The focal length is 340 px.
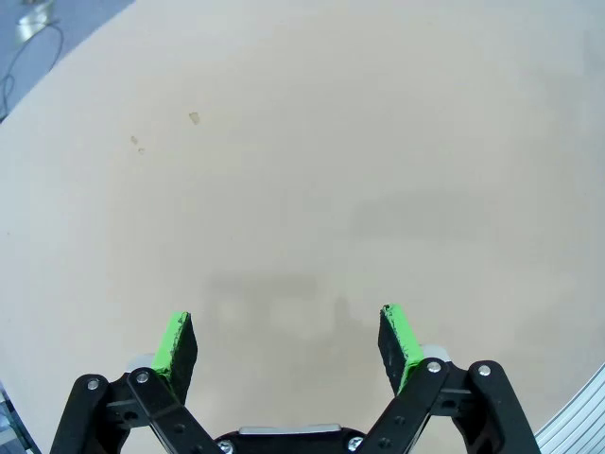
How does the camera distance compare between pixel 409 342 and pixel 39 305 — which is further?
pixel 39 305

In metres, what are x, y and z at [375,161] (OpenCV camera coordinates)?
(0.057, -0.053, 0.254)

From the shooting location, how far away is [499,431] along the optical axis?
0.067 meters

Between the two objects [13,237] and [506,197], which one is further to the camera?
[13,237]

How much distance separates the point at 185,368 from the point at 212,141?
195 mm

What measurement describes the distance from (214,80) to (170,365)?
0.802 ft

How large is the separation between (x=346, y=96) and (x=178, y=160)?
146 mm

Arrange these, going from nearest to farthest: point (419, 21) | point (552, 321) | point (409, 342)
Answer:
point (409, 342), point (552, 321), point (419, 21)

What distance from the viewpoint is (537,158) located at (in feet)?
0.800

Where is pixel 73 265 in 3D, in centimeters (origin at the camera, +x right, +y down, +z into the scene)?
(-21.0, 3.2, 26.5)

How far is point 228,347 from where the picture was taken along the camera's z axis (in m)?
0.249

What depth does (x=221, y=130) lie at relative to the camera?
0.265 meters

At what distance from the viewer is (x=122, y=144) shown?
0.272 meters

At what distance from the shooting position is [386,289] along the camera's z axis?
24.5 cm

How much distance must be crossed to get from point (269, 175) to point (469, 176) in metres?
0.158

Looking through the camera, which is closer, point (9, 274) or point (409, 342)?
point (409, 342)

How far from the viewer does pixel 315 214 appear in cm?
25.3

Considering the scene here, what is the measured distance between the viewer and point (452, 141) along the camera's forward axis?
0.251 meters

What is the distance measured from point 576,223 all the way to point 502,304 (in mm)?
107

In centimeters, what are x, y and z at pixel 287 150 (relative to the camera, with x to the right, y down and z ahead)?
(-1.1, -6.2, 25.9)

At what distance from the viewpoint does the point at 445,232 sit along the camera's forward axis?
0.245 metres

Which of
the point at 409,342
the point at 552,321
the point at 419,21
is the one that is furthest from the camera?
the point at 419,21

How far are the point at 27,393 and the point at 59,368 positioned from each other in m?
0.078
